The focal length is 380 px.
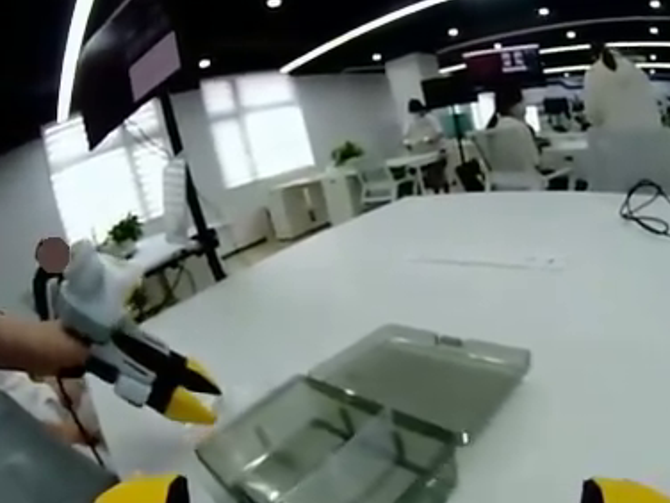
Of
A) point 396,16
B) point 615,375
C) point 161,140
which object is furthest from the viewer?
point 161,140

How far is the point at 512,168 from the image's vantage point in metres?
2.047

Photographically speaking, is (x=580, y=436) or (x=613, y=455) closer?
(x=613, y=455)

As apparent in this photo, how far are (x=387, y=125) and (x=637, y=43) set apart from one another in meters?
4.542

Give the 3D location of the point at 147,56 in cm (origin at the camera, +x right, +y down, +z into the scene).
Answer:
(-51.0, -53.7, 82.4)

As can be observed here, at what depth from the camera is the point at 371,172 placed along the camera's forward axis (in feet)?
12.398

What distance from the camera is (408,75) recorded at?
5479 millimetres

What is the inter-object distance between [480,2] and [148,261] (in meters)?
4.914

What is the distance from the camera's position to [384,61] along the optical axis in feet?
18.848

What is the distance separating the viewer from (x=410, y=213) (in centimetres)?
111.2

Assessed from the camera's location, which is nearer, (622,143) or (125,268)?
(125,268)

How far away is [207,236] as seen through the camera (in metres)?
1.109

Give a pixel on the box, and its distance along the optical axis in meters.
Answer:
(332,477), 0.247 meters

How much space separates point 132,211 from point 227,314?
4402mm

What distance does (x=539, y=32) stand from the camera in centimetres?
439.9

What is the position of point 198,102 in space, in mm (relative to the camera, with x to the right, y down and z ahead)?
(-1899, -2090, 4710)

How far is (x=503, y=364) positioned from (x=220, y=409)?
11.79 inches

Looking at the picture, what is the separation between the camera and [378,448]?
0.233 metres
